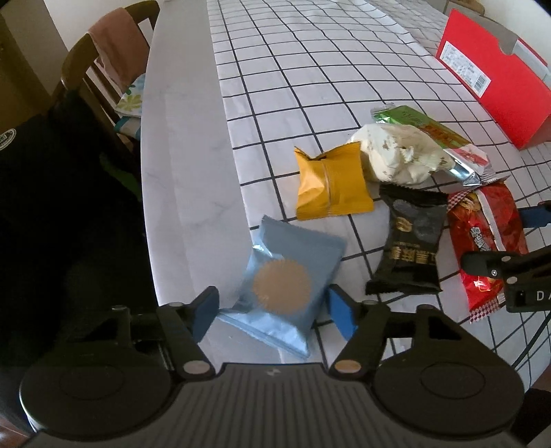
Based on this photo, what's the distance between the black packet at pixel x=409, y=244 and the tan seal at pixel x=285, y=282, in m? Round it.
0.08 m.
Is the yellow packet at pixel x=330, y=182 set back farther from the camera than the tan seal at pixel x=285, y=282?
Yes.
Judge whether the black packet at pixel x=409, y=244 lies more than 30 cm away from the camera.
No.
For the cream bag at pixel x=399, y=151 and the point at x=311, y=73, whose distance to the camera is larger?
The point at x=311, y=73.
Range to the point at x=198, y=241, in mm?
182 mm.
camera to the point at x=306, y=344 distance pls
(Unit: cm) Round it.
14 cm.
